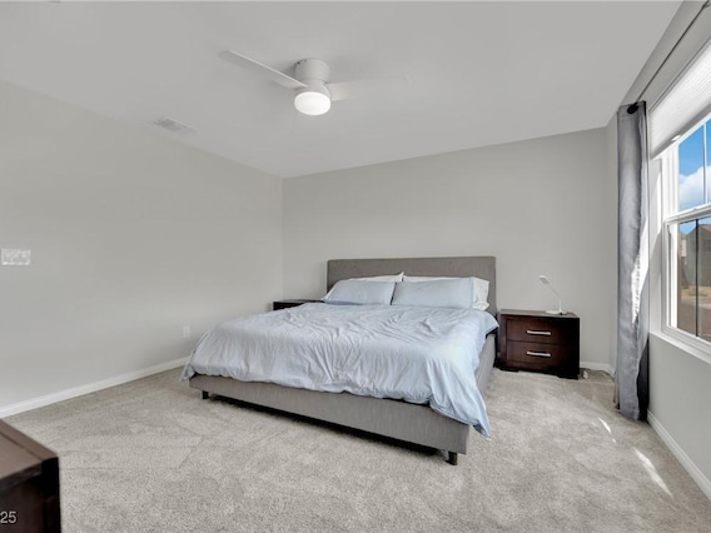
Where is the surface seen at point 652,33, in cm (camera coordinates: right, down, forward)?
(174, -136, 209)

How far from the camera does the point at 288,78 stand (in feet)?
6.96

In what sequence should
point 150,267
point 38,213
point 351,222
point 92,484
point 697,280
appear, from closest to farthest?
point 92,484
point 697,280
point 38,213
point 150,267
point 351,222

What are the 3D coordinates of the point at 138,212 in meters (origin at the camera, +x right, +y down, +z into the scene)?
(-2.11, -0.53, 3.35)

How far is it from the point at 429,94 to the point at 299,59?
1.08 meters

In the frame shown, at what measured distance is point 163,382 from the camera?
10.5 ft

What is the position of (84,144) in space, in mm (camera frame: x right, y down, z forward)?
(-2330, -1047, 2945)

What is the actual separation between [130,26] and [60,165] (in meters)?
1.52

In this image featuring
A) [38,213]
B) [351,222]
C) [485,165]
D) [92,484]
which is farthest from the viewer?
[351,222]

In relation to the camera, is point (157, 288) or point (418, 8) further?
point (157, 288)

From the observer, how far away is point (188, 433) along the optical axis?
222 centimetres

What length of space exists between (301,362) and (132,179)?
8.23 ft

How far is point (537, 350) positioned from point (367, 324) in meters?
1.85

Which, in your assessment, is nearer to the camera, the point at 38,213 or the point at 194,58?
the point at 194,58

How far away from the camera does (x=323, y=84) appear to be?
2.35m

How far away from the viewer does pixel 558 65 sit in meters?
2.42

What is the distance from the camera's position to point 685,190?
7.31ft

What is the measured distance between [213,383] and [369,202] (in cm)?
302

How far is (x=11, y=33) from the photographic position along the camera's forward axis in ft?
6.51

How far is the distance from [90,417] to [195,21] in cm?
269

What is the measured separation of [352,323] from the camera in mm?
2734

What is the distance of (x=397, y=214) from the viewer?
4.56 m

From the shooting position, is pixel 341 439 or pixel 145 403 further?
pixel 145 403
